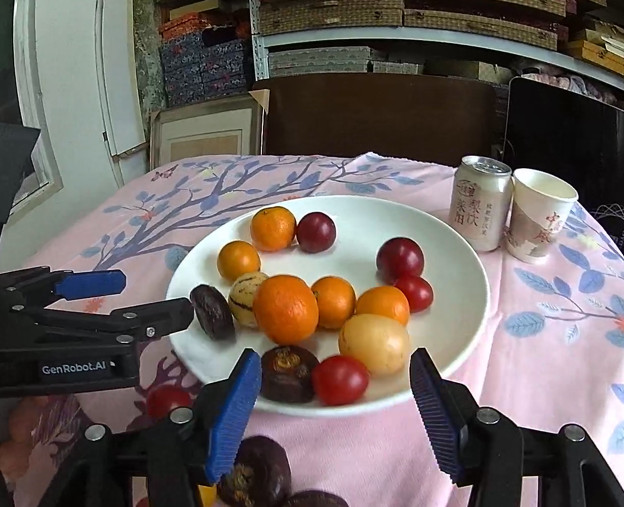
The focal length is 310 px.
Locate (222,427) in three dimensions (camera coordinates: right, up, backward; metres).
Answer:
(-0.025, -0.046, -0.073)

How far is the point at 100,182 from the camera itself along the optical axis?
1.20 meters

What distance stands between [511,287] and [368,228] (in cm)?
15.8

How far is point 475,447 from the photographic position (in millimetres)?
60

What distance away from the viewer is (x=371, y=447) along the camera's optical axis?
0.15m

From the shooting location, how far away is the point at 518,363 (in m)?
0.18

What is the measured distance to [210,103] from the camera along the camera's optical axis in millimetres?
1182

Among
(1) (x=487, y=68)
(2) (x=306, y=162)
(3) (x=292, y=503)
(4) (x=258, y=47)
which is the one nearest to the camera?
(3) (x=292, y=503)

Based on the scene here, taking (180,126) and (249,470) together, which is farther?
(180,126)

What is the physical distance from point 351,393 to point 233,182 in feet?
1.43

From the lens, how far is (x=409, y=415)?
0.17 metres

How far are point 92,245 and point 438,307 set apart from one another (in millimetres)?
467

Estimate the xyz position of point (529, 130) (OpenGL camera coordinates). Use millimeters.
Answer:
(652, 395, -738)

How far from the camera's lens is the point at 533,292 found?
234mm

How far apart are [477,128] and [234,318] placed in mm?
1005

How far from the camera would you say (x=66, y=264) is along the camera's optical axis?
0.36 meters

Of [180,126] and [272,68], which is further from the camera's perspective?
[180,126]
